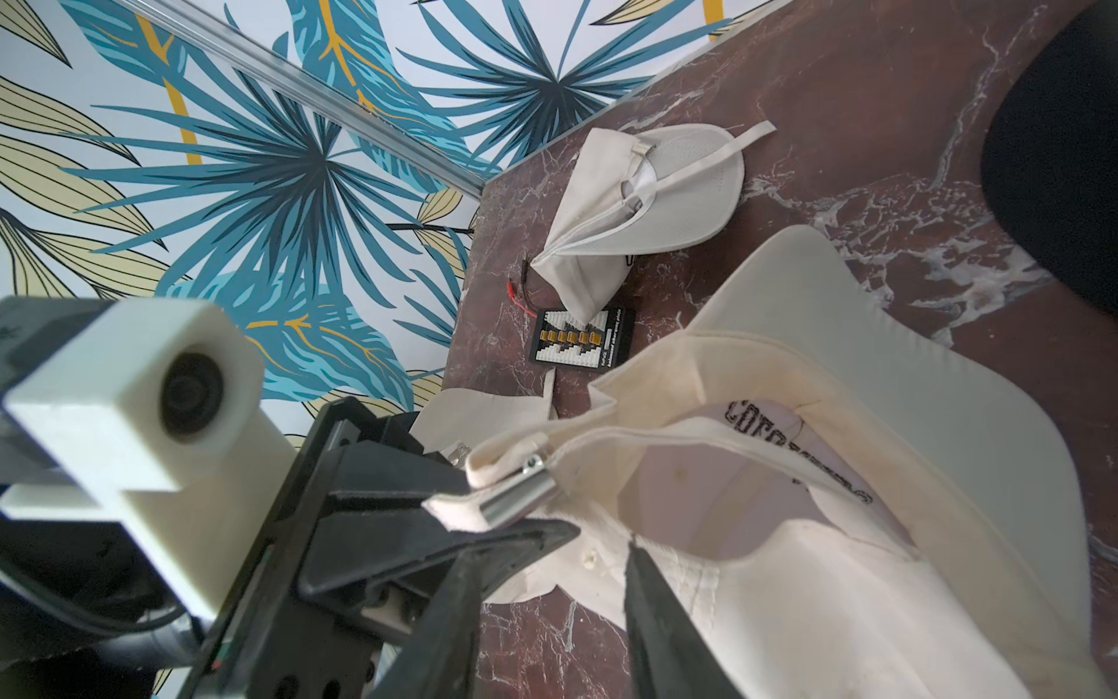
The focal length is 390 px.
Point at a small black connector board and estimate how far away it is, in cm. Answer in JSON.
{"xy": [581, 342], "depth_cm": 43.6}
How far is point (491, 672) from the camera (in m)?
0.449
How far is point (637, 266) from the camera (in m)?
0.420
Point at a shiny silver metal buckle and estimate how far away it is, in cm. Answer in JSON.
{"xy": [520, 487], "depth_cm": 11.2}
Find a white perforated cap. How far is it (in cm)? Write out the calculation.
Position in the image: (654, 188)
Opposite edges: (532, 266), (727, 131)
Span in the image = sqrt((727 - 532)^2 + (266 - 131)^2) = 237 px
Actual span ≈ 21.8 cm
Distance from the camera = focal length * actual span / span in the image = 390 * 21.8 / 237 = 35.9 cm
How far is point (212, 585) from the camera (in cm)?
11.1
